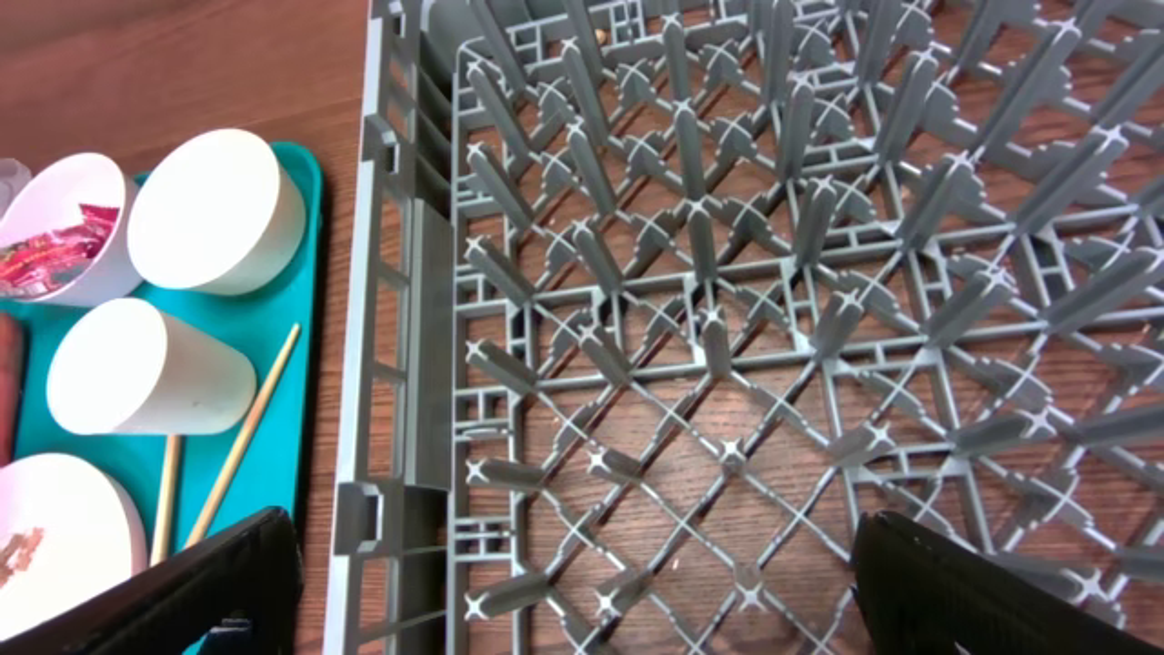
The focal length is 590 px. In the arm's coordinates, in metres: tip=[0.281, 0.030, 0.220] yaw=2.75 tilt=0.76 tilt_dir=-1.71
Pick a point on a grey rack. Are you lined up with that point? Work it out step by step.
Grey rack: pixel (730, 273)
Going straight down, the gripper lands at: (677, 522)
Error right in the image ~ 0.035 m
Error up in the image ~ 0.131 m
Image right, in the arm's axes = (cos(yaw), sin(yaw)) = (cos(2.75), sin(2.75)) = (-0.924, 0.382)
Image up, in the arm's axes = (-sin(yaw), cos(yaw)) = (-0.382, -0.924)
Move = error right * image right + error up * image up = 0.035 * (-0.924, 0.382) + 0.131 * (-0.382, -0.924) = (-0.082, -0.108) m
New position = tip + move = (0.281, 0.030) + (-0.082, -0.108) = (0.199, -0.078) m
Distance to move = sqrt((-0.082)**2 + (-0.108)**2) = 0.136 m
Lined up (within 0.02 m)? 0.136 >= 0.02, so no
